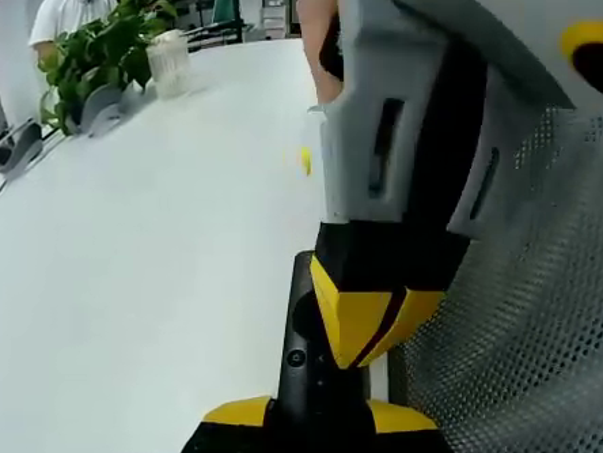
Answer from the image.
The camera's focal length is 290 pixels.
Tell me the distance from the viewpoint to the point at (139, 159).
Its depth is about 31.3cm.

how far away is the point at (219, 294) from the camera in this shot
16.5cm from the camera.

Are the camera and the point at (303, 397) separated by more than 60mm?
Yes.

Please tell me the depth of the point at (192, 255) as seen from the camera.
Roughly 19.0cm from the viewpoint.

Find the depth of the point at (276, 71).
Approximately 59.8cm.

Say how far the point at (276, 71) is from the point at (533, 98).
Close to 63.1cm.

